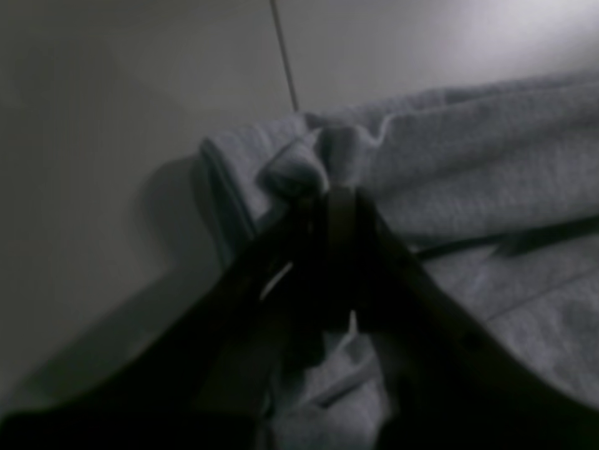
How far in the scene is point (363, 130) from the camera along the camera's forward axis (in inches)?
4.49

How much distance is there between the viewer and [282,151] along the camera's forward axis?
4.33 inches

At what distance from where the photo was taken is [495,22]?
129 mm

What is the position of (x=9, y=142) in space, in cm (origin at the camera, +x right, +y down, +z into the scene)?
(-7.9, -2.3, 10.1)

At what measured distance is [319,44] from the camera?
11.5 cm

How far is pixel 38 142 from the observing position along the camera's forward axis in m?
0.102

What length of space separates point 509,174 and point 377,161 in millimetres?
58

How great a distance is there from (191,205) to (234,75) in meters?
0.043

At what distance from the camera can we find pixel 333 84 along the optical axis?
0.384 feet

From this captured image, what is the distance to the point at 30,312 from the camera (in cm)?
10.5

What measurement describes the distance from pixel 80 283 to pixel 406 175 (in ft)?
0.361

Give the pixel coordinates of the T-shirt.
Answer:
(552,155)

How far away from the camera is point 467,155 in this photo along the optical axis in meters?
0.124

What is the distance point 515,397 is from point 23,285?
12.5 cm

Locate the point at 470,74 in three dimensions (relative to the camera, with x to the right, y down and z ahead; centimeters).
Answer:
(6.8, -6.0, 12.8)
